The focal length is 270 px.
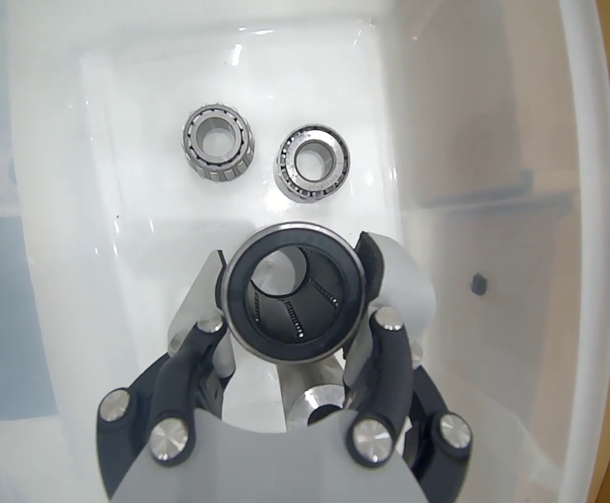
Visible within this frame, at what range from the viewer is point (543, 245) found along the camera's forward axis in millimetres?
92

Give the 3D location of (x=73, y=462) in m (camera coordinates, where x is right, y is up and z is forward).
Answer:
(-0.150, -0.138, 0.148)

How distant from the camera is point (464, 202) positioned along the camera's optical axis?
0.123 meters

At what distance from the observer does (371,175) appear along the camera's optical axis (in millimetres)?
161

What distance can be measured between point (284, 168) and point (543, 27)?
0.108 m

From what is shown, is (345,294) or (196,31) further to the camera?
(196,31)

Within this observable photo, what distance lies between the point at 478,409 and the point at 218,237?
16.3 cm

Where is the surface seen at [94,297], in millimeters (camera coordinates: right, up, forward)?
(-121, -26, 141)

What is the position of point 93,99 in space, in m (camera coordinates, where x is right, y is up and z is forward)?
(-0.115, 0.083, 0.132)

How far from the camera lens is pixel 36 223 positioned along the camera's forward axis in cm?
13.2

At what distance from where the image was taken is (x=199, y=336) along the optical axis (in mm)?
81

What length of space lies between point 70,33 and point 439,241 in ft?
0.731

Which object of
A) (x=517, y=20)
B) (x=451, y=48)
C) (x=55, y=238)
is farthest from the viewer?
(x=55, y=238)

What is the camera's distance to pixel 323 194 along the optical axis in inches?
5.70

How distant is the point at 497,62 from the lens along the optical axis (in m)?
0.095

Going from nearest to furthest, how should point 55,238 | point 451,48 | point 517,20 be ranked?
1. point 517,20
2. point 451,48
3. point 55,238

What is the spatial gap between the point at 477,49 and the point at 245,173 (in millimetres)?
116

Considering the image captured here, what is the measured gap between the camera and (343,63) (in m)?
0.152

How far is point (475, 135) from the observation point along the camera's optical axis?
0.111 metres

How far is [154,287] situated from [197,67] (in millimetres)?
125

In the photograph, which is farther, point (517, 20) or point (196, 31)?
point (196, 31)

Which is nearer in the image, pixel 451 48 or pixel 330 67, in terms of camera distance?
pixel 451 48

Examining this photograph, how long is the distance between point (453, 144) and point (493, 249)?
5.0cm
